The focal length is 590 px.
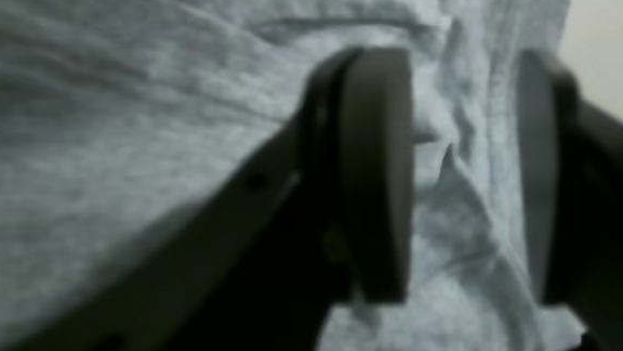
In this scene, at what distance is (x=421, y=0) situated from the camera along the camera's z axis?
0.604 ft

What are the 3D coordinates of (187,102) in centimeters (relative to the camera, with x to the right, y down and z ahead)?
(-3.0, -1.9, 16.2)

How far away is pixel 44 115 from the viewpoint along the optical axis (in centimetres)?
15.0

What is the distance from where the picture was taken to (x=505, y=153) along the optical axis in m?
0.205

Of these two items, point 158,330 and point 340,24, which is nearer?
point 158,330

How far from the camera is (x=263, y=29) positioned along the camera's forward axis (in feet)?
0.553

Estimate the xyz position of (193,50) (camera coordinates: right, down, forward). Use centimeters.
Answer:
(-2.8, -3.2, 16.1)

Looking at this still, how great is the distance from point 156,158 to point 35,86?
0.096 feet

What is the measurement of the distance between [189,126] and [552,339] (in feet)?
0.496

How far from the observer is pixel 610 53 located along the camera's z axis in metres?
0.218

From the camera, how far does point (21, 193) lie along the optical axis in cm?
14.8

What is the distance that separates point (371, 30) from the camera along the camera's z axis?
0.589ft

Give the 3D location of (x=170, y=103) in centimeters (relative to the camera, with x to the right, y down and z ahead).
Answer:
(-3.3, -1.8, 16.1)

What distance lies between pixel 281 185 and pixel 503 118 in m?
0.140

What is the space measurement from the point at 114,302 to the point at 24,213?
87 mm

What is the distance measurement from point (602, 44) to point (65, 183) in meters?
0.189

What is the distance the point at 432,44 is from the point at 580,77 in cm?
7.1

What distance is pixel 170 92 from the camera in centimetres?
16.0

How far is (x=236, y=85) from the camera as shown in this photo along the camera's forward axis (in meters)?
0.166
